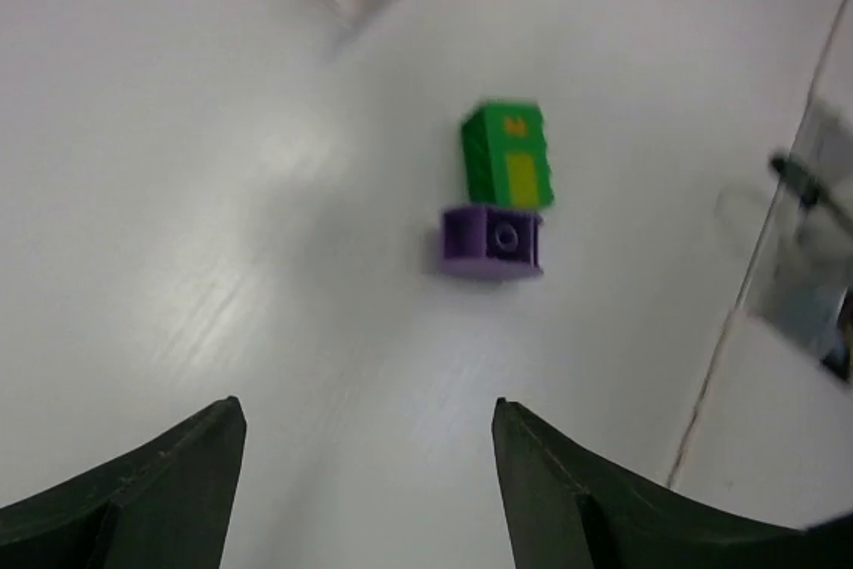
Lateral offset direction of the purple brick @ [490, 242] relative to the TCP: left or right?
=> right
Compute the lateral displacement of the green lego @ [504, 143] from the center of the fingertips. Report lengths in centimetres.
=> right 7.3 centimeters
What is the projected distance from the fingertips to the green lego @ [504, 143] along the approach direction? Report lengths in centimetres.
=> about 22.7 centimeters
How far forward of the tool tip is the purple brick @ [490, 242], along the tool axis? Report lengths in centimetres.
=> about 17.0 centimeters
